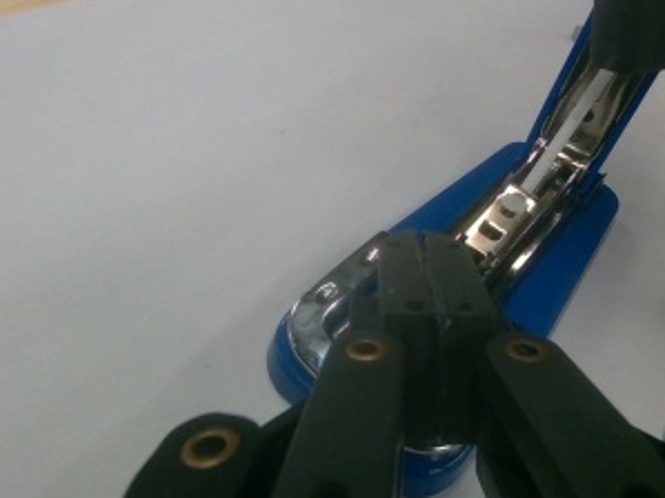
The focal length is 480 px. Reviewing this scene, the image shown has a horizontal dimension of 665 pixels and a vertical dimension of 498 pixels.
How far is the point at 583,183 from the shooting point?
14.8 cm

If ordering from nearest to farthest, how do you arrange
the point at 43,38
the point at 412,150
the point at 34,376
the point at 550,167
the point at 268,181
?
the point at 34,376 < the point at 550,167 < the point at 268,181 < the point at 412,150 < the point at 43,38

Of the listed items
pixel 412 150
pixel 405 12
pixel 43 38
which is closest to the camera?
pixel 412 150

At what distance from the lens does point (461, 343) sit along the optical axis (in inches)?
2.40

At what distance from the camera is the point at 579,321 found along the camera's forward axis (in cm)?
14.4

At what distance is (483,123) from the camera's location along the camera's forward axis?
0.684 ft

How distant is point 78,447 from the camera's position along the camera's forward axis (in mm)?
110

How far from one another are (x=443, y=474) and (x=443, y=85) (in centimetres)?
17.9

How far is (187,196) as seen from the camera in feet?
0.54

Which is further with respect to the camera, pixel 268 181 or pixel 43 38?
pixel 43 38

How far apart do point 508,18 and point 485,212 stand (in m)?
0.21

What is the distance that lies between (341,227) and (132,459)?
87 millimetres

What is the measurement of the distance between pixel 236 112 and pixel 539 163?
0.12 m

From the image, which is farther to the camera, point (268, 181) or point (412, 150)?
point (412, 150)

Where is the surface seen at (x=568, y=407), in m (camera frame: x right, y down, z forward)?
(0.023, 0.015, 0.045)

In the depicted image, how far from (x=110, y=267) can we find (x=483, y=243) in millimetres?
106

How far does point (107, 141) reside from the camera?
0.581 feet

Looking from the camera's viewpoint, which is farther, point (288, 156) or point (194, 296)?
point (288, 156)

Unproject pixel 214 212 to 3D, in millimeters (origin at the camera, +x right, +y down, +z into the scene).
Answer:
(-38, -12, 160)

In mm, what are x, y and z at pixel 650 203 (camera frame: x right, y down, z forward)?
(128, -18, 184)

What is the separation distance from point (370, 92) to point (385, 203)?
72 millimetres

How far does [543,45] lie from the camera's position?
26.8cm

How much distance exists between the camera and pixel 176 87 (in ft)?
0.67
